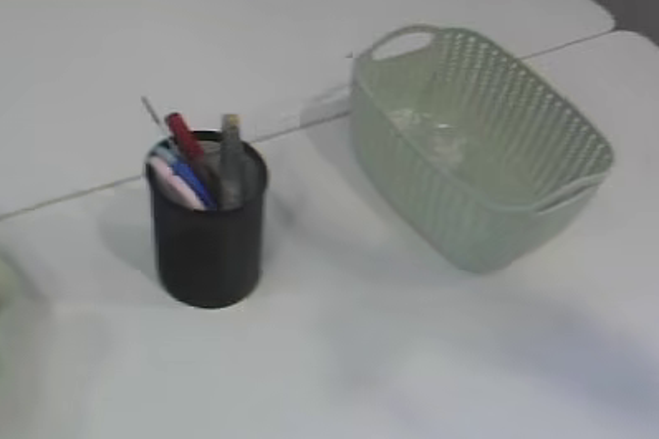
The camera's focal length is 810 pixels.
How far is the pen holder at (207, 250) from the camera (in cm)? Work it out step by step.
True span ≈ 7.6 cm
Edge pixels: (154, 234), (261, 221)
Span in pixels = sqrt((261 - 154)^2 + (234 - 221)^2) = 108 px
Distance from the camera = focal length * true span / span in pixels = 810 * 7.6 / 108 = 57.0 cm
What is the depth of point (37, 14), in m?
0.804
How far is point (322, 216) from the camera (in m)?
0.699
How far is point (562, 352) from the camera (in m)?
0.646
